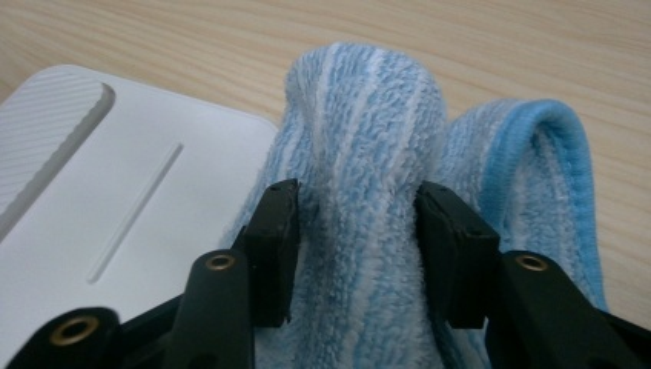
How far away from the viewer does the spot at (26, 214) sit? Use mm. It's 135 mm away.
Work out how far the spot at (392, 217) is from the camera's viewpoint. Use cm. Its depth is about 8.4 cm.
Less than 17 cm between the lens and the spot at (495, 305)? Yes.
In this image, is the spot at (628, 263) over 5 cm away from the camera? Yes.
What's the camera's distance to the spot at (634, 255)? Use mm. Looks like 116 mm.
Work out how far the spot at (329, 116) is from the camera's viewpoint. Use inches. Close to 3.7 in.
